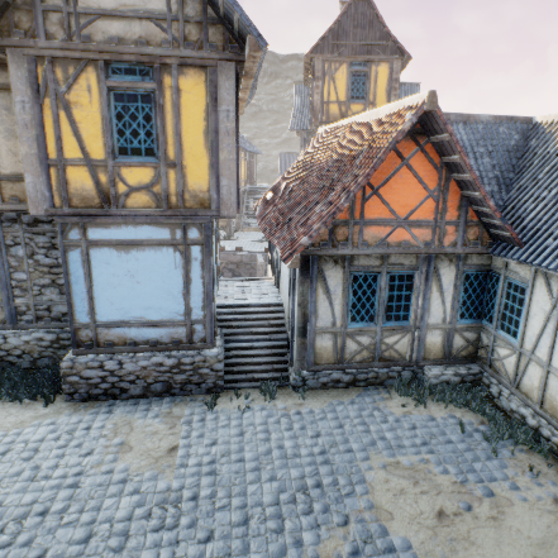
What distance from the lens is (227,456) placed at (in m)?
7.41

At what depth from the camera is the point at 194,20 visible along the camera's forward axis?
7465 millimetres

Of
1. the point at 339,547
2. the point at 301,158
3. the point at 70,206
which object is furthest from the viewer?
the point at 301,158

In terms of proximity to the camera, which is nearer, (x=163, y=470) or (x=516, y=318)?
(x=163, y=470)

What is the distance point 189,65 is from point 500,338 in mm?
8749

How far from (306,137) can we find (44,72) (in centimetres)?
1844

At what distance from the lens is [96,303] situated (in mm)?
8734

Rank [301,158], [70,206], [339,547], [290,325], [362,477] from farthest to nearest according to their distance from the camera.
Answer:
[301,158] > [290,325] > [70,206] > [362,477] > [339,547]

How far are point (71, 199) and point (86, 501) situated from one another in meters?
5.44

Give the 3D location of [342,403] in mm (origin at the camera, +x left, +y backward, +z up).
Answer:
(-1424, -9021, -2751)

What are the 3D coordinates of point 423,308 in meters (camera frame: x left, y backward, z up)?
(-3.40, -9.39, -0.68)

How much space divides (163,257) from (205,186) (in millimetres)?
1732

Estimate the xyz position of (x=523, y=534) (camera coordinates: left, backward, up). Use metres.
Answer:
(-3.56, -5.84, -3.71)

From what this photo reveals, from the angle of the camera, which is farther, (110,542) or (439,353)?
(439,353)

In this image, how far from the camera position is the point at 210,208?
28.0 ft

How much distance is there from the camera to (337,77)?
62.5 feet

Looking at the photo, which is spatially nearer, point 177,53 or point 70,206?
point 177,53

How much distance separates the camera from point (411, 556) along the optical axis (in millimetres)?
5540

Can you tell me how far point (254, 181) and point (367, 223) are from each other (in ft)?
109

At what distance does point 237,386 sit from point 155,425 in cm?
202

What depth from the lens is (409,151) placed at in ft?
25.8

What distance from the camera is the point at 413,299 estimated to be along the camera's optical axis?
937cm

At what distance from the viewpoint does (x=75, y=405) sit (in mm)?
8901
